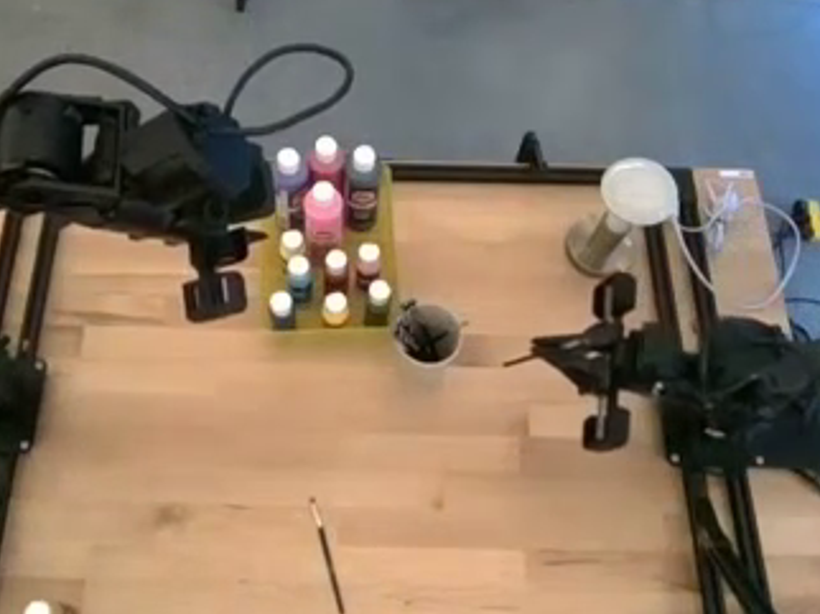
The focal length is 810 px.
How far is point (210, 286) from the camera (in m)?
0.659
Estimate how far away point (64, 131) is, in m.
0.538
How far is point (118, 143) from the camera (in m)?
0.552
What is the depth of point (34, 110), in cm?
53.1
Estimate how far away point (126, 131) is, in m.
0.559
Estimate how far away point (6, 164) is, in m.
0.514
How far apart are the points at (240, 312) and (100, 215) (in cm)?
14.0
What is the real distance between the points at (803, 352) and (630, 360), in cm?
19.0
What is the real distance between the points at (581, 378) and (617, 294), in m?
0.096
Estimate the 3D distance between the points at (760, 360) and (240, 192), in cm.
51.7
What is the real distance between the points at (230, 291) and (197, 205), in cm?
7.4
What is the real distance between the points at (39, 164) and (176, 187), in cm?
8.8
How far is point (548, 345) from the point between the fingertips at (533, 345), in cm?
1.6
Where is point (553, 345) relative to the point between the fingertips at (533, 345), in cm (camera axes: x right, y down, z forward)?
2.1, 0.0, 0.0
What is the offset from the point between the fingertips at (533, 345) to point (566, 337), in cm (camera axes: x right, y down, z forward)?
3.4, -0.8, -0.4
